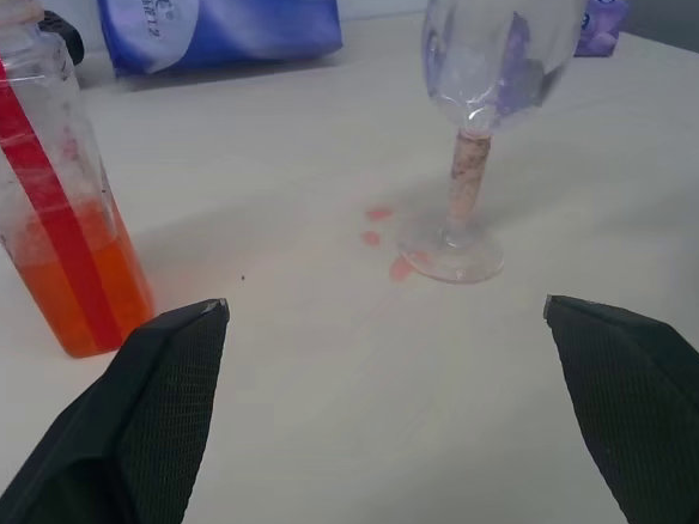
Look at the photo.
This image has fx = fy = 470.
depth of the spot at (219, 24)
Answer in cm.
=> 48.9 centimeters
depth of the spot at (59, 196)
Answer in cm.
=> 17.5 centimeters
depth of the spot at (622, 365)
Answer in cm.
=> 7.6 centimeters
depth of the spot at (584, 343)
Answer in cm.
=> 8.8 centimeters
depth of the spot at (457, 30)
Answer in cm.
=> 20.5 centimeters
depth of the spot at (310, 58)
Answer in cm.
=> 56.7 centimeters
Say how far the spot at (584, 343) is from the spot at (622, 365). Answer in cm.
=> 1.3 centimeters
